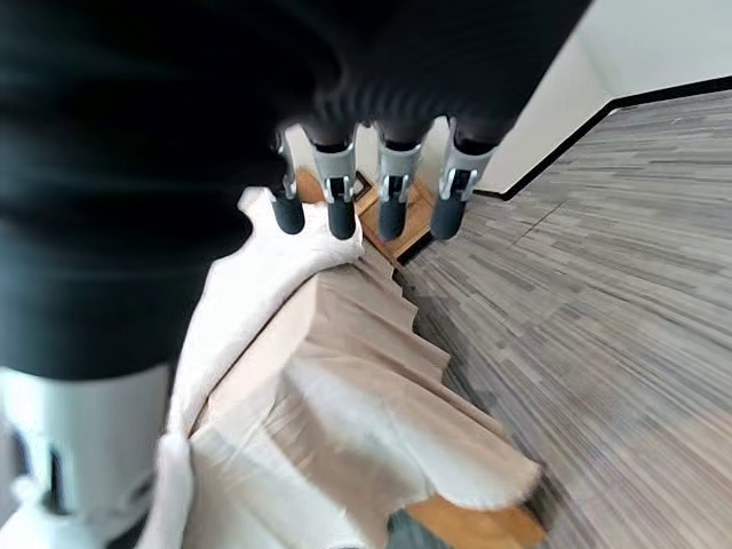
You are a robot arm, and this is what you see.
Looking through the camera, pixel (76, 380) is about 2.2 inches away.
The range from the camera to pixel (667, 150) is 42.9 inches.
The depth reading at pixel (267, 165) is 2.5 inches.
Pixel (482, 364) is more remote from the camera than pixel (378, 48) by 34.7 inches.
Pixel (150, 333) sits 2.4 inches from the camera.
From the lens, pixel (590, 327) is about 31.4 inches away.
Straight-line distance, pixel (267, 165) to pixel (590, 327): 36.3 inches.
